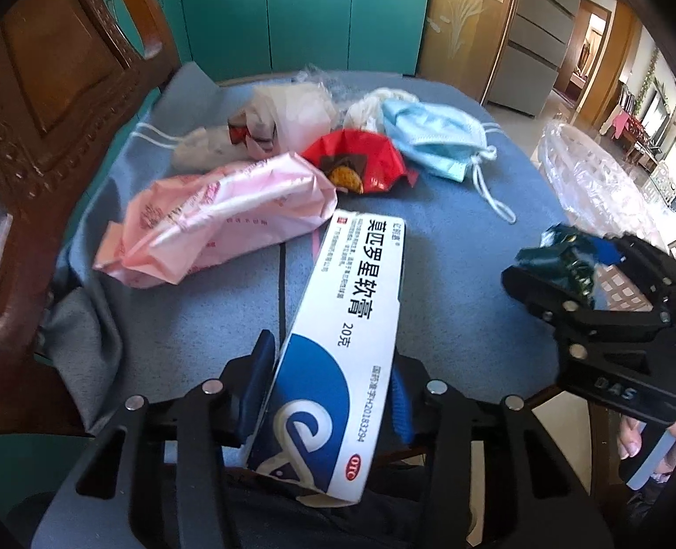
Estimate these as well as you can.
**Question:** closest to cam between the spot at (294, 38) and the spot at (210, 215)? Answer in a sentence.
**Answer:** The spot at (294, 38) and the spot at (210, 215) differ in depth, and the closer of them is the spot at (210, 215).

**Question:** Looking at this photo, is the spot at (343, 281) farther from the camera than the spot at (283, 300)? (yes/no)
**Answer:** No.

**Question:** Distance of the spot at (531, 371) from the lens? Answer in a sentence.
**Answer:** The spot at (531, 371) is at a depth of 4.8 in.

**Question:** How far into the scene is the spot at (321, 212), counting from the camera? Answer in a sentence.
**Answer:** The distance from the camera to the spot at (321, 212) comes out to 5.9 in.

